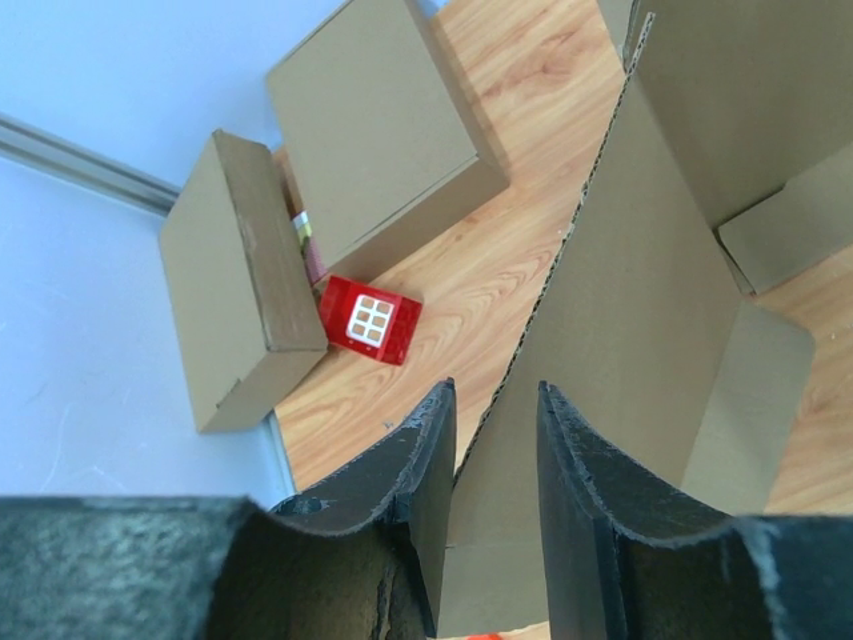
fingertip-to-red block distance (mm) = 418
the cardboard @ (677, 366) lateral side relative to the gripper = right
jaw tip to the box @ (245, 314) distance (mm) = 446
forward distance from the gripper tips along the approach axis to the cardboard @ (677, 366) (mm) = 126
